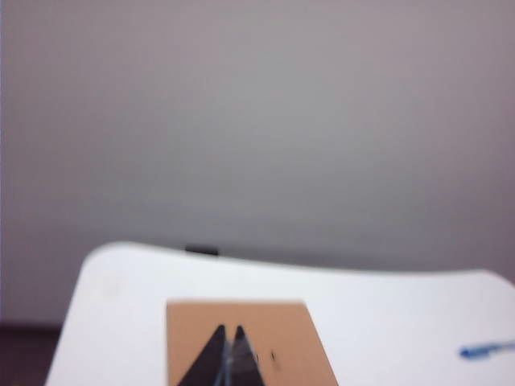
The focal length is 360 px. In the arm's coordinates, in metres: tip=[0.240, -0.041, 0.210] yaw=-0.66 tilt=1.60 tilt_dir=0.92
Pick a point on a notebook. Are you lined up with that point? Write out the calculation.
Notebook: pixel (273, 330)
Where the gripper would land if lowered vertically: below the image
Offset right in the image ≈ 0.076 m
Offset up in the image ≈ 0.249 m
Image right, in the arm's axes = (cos(yaw), sin(yaw)) = (cos(-0.66), sin(-0.66)) = (0.790, -0.613)
Image up, in the arm's axes = (-sin(yaw), cos(yaw)) = (0.613, 0.790)
Move = offset right × image right + offset up × image up = 0.076 × (0.790, -0.613) + 0.249 × (0.613, 0.790) = (0.213, 0.150) m
New position = tip + move = (0.240, -0.041) + (0.213, 0.150) = (0.453, 0.109) m
Length of the move = √(0.213² + 0.150²) = 0.261 m
Lined up (within 0.02 m)? 0.261 ≥ 0.02, so no
